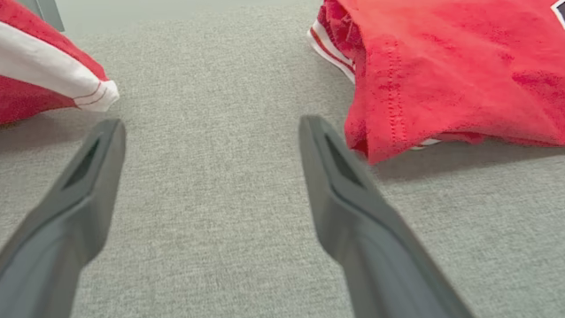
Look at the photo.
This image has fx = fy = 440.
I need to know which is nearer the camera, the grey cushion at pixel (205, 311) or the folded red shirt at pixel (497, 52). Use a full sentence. In this photo, of the grey cushion at pixel (205, 311) and the folded red shirt at pixel (497, 52), the one closer to the camera is the grey cushion.
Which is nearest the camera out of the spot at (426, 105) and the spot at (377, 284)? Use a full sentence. From the camera's viewpoint, the closer of the spot at (426, 105) and the spot at (377, 284) is the spot at (377, 284).
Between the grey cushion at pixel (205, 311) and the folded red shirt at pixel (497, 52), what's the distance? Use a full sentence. Taking depth into account, the grey cushion at pixel (205, 311) and the folded red shirt at pixel (497, 52) are 21 centimeters apart.
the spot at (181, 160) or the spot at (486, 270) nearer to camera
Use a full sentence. When the spot at (181, 160) and the spot at (486, 270) are compared by distance to the camera, the closer is the spot at (486, 270).
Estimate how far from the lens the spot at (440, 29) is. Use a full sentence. The estimated depth of the spot at (440, 29) from the camera is 26 centimeters.
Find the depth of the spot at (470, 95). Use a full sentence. The range from the camera to the spot at (470, 95) is 24 centimeters.
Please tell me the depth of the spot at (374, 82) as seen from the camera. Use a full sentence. Along the camera's viewing axis, the spot at (374, 82) is 23 centimeters out.
